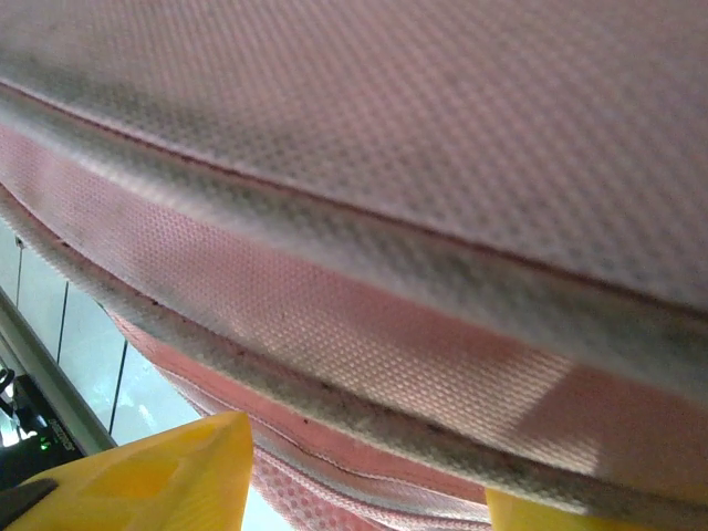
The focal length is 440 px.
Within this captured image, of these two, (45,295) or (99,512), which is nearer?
(99,512)

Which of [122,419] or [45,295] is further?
[45,295]

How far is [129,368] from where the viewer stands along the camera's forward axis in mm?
321

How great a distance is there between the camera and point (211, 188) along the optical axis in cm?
6.0

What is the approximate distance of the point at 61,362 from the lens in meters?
0.395

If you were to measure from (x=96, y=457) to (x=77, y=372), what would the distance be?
0.366 metres

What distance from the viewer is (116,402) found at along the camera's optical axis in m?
0.341

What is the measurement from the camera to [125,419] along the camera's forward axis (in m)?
0.335

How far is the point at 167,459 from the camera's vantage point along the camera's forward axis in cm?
7.1

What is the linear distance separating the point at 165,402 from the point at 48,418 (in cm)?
20.6

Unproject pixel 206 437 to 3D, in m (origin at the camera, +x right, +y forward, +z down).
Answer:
(-0.027, 0.078, 0.030)

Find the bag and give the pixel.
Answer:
(365, 344)

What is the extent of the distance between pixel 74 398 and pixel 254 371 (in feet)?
1.312

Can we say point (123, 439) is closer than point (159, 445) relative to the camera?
No

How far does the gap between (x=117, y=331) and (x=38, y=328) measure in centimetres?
16.0

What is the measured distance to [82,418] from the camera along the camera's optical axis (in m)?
0.380

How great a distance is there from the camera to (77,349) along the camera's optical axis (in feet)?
1.214

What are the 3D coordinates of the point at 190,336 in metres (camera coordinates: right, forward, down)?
(-0.030, 0.081, 0.012)
